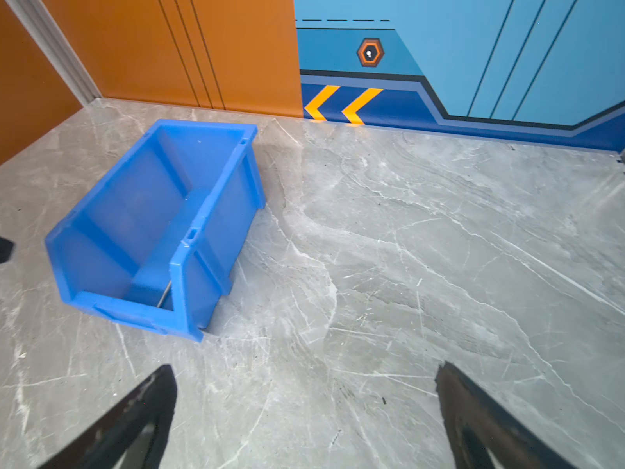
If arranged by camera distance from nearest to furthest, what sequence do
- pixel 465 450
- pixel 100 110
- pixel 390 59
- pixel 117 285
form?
pixel 465 450 → pixel 117 285 → pixel 390 59 → pixel 100 110

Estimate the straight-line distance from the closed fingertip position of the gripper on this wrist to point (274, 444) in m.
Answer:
0.198

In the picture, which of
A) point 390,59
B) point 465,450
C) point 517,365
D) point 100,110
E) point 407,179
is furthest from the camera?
point 100,110

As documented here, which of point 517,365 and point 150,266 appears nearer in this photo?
point 517,365

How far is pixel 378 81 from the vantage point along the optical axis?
48.1cm

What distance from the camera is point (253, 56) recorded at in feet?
1.684

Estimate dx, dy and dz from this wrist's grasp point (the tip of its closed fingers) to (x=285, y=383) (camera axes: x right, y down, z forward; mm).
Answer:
(-24, 93, 172)

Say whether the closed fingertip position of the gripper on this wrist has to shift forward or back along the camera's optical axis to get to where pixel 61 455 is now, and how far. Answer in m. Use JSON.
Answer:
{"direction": "back", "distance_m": 0.036}

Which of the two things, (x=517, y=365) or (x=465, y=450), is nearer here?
(x=465, y=450)

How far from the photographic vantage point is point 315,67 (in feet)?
1.622

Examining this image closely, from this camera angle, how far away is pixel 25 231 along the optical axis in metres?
0.419

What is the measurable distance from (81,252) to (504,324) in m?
0.462

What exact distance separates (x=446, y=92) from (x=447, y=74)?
2.9 cm

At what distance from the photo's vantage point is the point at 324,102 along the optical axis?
542 millimetres

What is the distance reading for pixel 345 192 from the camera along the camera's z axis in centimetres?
41.5

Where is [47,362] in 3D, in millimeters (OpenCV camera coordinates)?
(-300, 136, 295)

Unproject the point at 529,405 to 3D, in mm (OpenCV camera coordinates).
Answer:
(195, 143, 246)

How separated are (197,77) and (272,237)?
0.452m

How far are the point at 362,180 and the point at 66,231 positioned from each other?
1.248 feet

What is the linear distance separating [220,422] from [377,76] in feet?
1.745

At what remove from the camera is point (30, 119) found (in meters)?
0.617

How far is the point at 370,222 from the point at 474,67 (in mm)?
301

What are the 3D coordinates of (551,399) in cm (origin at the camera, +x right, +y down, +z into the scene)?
(21.6, 14.0, 24.7)

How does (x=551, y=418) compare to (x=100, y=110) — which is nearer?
(x=551, y=418)

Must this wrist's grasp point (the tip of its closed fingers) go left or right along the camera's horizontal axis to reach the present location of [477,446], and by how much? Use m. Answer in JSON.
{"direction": "right", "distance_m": 0.052}

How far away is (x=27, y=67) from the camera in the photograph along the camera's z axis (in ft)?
1.935

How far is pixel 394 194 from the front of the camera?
1.329 feet
